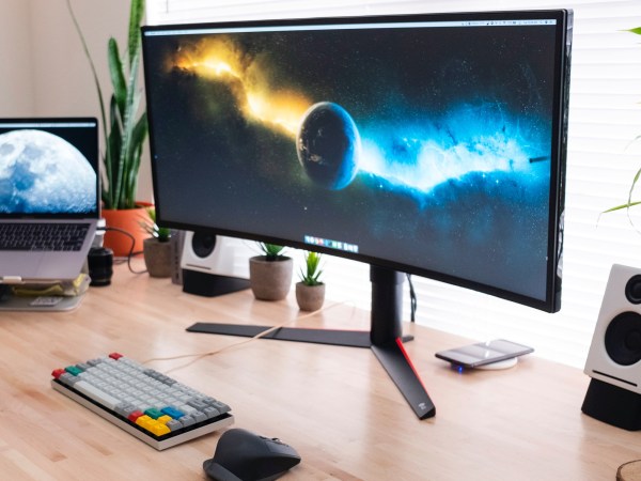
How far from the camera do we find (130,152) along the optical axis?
7.83ft

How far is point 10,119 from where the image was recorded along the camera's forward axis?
6.56ft

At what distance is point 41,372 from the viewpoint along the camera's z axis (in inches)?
58.0

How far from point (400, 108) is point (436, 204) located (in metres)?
0.16

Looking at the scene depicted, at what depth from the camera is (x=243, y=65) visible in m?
1.62

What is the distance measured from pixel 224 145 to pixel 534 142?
691 mm

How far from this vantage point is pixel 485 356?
151cm

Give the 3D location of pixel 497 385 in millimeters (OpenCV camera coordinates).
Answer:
(285, 234, 1421)

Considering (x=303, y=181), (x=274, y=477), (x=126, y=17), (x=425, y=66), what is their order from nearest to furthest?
(x=274, y=477)
(x=425, y=66)
(x=303, y=181)
(x=126, y=17)

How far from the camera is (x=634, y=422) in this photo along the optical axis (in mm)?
1245

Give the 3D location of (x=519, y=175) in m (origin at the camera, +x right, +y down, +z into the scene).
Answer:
(0.27, -0.09, 1.21)

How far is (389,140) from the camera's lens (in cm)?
140

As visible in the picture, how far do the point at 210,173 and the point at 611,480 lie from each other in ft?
3.12

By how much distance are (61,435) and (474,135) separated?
0.72 m

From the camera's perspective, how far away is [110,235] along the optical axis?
2.30 metres

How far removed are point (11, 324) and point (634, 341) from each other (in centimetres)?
116

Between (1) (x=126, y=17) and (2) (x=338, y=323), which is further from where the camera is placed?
(1) (x=126, y=17)

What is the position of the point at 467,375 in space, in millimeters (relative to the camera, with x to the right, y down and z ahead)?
(244, 224, 1463)

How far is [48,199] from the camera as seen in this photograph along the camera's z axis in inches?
78.7

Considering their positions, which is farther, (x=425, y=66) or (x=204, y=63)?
(x=204, y=63)

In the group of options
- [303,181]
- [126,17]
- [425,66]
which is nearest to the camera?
[425,66]

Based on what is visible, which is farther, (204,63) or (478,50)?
(204,63)

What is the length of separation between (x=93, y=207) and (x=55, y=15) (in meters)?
1.16
